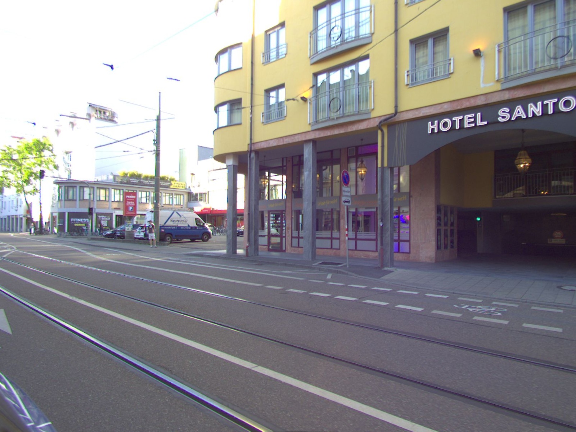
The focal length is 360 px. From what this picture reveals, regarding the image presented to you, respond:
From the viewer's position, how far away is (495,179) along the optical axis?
16290 mm

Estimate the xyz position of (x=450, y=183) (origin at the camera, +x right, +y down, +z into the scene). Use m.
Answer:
(7.17, -1.41, 15.61)

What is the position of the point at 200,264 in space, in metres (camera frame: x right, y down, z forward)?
(-3.52, 1.90, 14.64)

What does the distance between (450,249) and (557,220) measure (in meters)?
16.6

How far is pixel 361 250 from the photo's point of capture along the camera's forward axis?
16.3 m

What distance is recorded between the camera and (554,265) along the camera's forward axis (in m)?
12.9

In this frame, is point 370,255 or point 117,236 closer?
point 370,255

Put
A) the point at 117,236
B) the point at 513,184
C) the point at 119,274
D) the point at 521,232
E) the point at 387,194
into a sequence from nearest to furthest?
the point at 119,274
the point at 387,194
the point at 513,184
the point at 521,232
the point at 117,236

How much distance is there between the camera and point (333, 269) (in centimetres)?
1265

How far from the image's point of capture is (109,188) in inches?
1817

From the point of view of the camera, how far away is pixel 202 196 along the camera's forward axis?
5436 cm

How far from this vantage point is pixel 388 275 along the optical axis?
11.0 meters

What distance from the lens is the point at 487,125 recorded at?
409 inches

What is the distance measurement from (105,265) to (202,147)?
46039mm

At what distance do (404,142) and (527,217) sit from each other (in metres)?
21.0

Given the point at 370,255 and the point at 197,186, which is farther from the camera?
the point at 197,186

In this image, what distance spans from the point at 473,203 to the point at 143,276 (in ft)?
48.3

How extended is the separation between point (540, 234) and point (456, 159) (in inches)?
614

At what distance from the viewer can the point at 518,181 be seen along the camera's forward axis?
15.3 meters

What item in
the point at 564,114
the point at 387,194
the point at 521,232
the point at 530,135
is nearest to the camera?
the point at 564,114

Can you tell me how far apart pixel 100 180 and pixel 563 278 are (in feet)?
176

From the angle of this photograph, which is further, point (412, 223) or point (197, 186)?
point (197, 186)

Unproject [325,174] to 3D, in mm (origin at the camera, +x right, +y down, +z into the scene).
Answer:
(2462, -2645, 23380)
